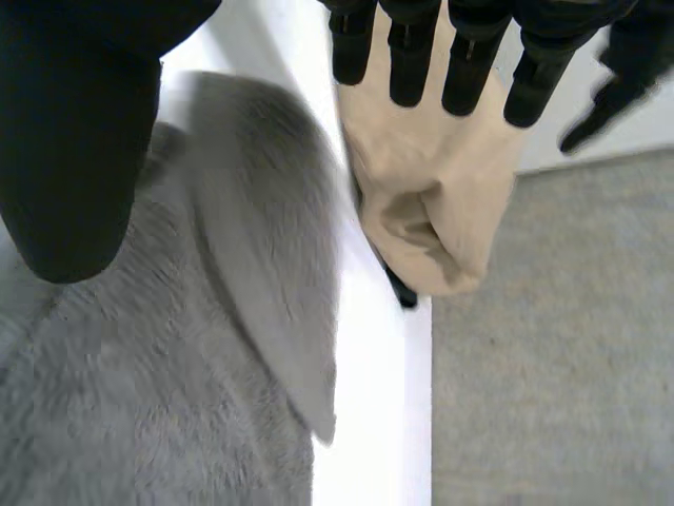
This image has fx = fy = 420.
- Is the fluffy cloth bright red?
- No, it's grey.
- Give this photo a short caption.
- Robot gripper above grey and beige fabric
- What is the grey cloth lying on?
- A white surface, likely a table.
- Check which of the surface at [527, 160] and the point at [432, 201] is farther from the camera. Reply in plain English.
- That's the surface at [527, 160].
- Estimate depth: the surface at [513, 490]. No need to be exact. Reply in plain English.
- Depth: 56 centimeters.
